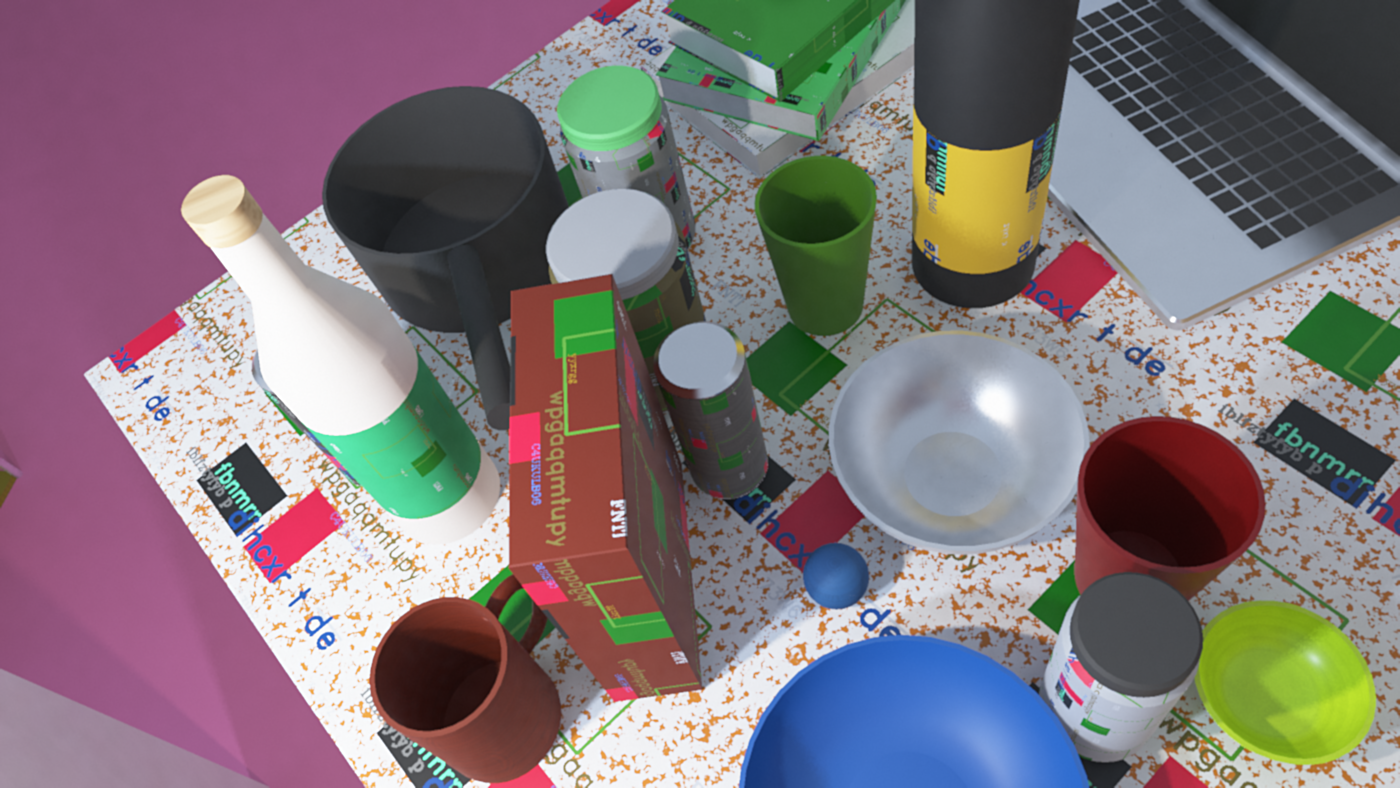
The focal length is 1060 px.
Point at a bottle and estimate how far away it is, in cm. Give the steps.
Pixel: (351, 374)
Endpoints: (286, 403), (388, 309)
Size in pixels = √((388 - 286)² + (403 - 309)²) = 139 px
Physical size ≈ 7.3 cm
Depth = focal length × physical size / size in pixels = 1060 × 7.3 / 139 = 55.7 cm
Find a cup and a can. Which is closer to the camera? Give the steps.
Cup: at (815, 217), depth ≈ 73.6 cm
Can: at (712, 408), depth ≈ 60.1 cm
Comparison: 60.1 < 73.6
Closer: can
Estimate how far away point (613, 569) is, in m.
0.477
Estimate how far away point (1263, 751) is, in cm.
54.3
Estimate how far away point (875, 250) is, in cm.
79.1
